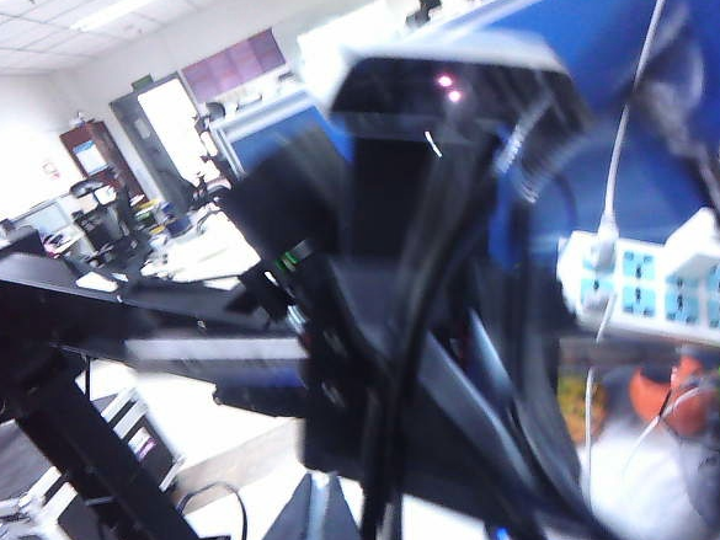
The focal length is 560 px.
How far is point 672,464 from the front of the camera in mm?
540

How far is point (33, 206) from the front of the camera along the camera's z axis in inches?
223.59

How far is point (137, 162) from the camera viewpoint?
6346mm

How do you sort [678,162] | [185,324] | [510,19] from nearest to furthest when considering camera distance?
[185,324], [510,19], [678,162]

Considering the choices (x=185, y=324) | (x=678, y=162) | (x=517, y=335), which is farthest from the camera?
(x=678, y=162)

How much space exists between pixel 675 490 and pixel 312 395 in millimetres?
497

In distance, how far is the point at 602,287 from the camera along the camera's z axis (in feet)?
1.872

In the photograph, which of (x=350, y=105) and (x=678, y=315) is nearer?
(x=350, y=105)

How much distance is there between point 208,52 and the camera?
6.105m

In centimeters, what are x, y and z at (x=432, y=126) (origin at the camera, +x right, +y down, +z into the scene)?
(2.1, -4.2, 16.2)

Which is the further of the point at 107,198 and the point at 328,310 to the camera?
the point at 107,198

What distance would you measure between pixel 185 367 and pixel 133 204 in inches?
256.91

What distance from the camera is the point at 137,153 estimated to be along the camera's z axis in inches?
248.65

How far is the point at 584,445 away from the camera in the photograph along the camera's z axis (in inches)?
23.66

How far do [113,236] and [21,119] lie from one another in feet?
4.965

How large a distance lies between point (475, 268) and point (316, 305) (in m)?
0.048

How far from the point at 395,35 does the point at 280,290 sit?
0.146m

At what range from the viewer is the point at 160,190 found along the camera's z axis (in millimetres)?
6450

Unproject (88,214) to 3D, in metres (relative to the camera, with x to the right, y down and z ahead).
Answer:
(-2.837, -0.580, 5.919)

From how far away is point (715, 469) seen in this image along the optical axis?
0.508 m

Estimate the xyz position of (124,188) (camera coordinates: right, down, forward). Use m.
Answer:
(-2.629, -0.911, 6.328)

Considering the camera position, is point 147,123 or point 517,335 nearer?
point 517,335

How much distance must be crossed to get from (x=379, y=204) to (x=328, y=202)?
0.071m
